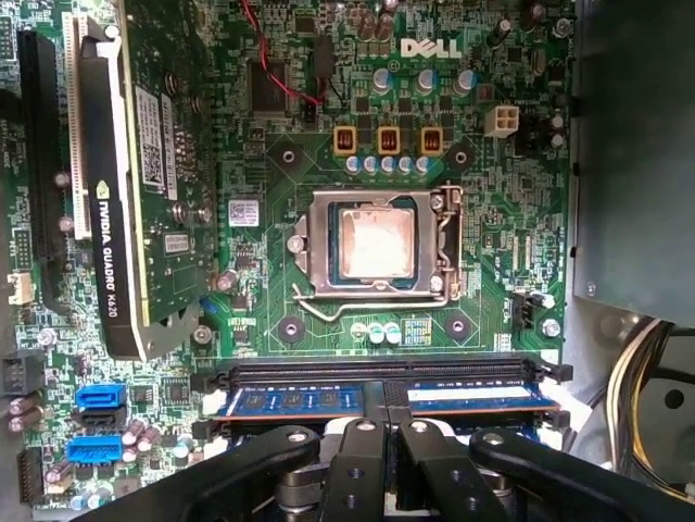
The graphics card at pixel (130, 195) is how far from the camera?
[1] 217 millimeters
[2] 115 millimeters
2

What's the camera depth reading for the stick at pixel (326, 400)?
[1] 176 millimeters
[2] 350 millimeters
1

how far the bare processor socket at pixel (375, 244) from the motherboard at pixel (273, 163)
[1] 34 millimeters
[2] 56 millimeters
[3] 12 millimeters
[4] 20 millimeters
2

